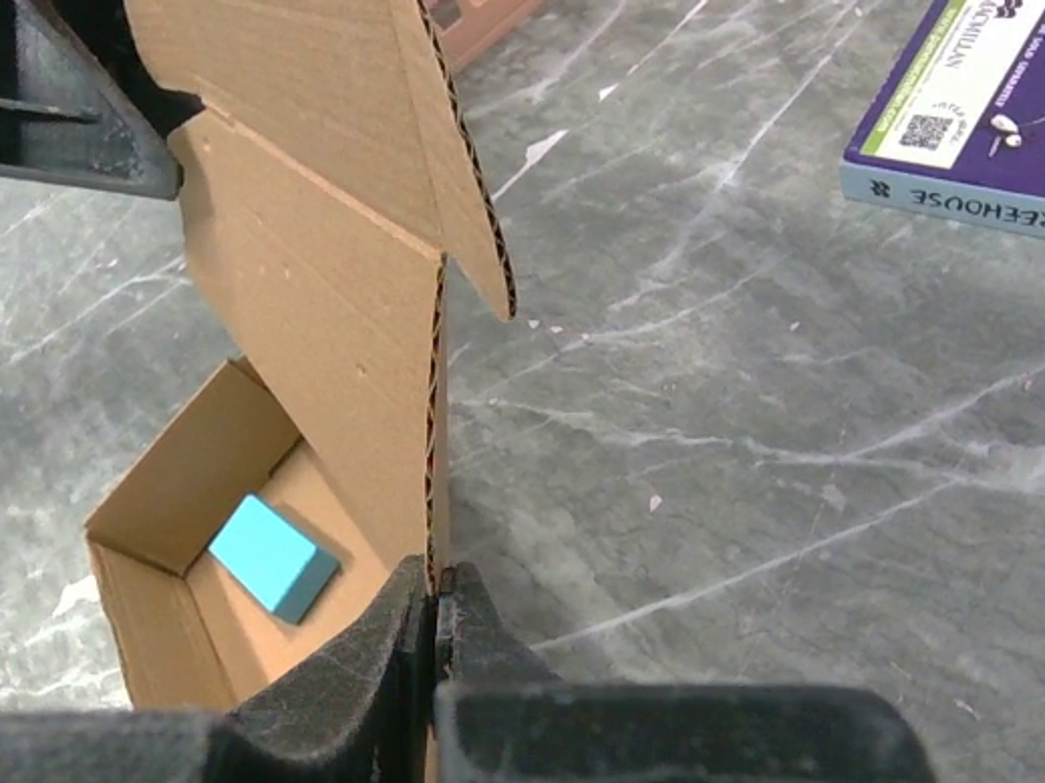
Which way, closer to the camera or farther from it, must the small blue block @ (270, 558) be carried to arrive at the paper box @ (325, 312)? Closer.
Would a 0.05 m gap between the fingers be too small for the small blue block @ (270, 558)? No.
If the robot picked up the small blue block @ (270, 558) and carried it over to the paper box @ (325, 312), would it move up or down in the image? Up.
